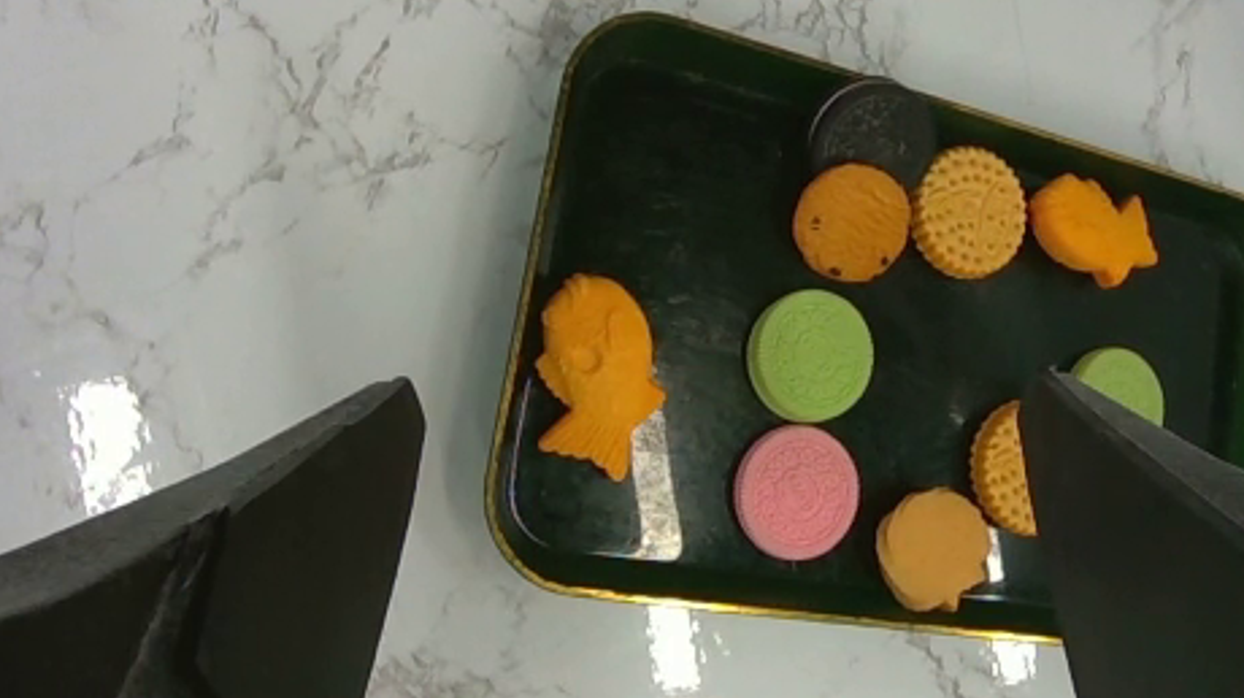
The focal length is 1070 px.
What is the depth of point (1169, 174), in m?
0.410
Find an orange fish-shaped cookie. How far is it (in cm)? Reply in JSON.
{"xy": [593, 363], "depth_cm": 32.4}
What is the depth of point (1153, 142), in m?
0.442
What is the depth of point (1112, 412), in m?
0.124
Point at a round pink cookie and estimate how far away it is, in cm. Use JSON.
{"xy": [799, 491], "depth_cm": 35.4}
